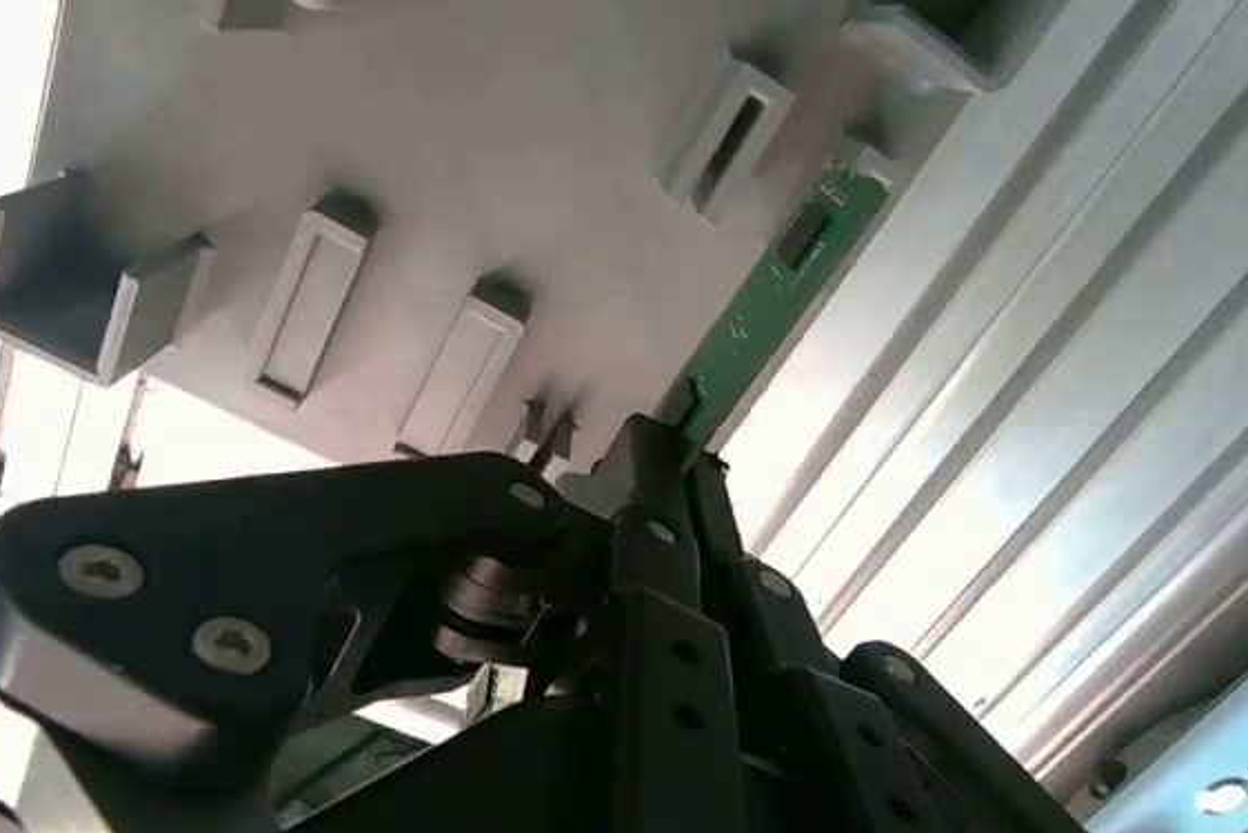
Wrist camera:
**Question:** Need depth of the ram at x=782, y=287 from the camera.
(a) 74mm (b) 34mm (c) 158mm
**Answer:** (c)

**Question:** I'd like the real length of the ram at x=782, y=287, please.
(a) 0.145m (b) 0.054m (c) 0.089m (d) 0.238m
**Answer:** (b)

